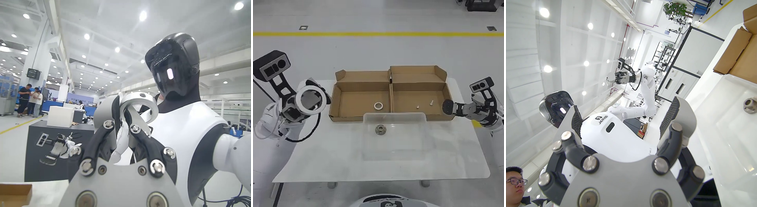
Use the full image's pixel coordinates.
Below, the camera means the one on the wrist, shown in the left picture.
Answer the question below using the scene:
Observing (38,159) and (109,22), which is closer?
(38,159)

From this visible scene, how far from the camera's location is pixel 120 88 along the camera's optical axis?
8670 mm

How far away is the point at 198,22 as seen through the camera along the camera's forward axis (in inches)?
126.33

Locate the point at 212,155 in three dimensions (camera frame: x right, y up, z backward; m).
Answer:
(0.224, -0.125, -0.214)

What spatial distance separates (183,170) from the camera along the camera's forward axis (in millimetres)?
223

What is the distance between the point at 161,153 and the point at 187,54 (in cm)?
33.1

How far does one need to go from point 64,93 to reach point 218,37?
9187mm

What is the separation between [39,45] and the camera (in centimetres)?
411.6

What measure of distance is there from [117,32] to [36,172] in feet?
17.144

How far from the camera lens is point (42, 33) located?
404.2 cm

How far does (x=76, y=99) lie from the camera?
7123 millimetres

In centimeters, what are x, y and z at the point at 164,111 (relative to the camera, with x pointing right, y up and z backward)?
(15.3, -2.3, -34.3)

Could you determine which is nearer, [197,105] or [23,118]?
[197,105]

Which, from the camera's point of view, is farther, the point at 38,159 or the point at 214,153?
the point at 38,159

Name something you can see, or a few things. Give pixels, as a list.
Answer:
- metal ring [133, 98]

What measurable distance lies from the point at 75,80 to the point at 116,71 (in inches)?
135.43

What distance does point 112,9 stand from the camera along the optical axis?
3.276 meters

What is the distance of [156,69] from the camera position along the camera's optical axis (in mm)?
354
